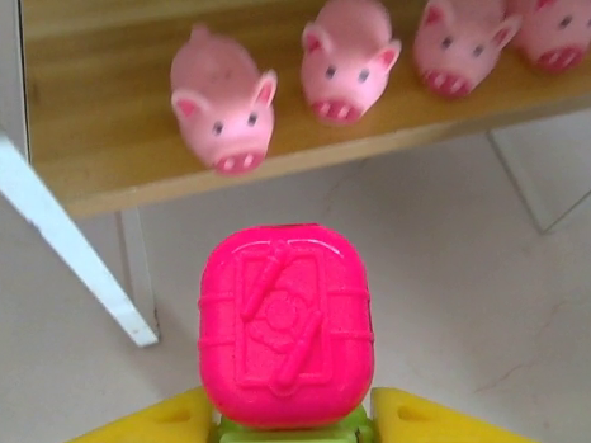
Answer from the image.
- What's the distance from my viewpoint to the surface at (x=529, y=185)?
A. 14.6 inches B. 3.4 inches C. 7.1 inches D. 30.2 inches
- A
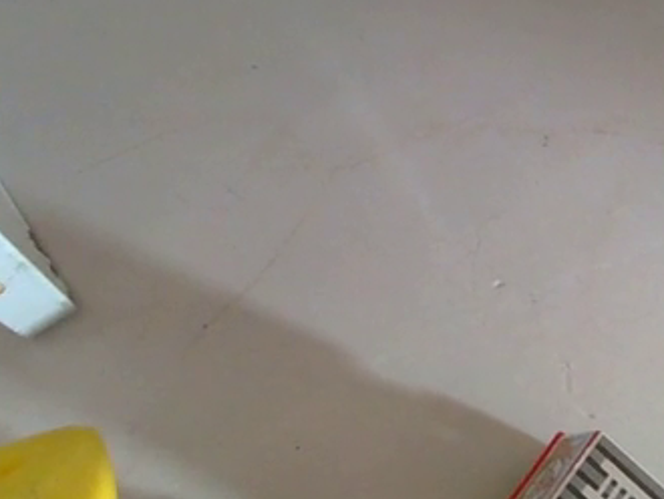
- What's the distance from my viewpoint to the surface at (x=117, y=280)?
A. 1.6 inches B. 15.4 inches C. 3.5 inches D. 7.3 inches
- D
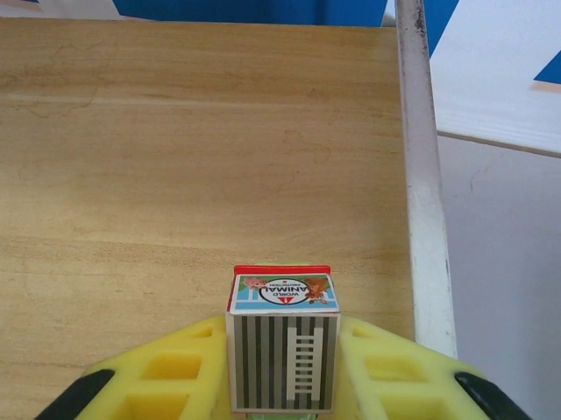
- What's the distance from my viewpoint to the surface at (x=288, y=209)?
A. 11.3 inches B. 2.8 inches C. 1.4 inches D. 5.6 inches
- D
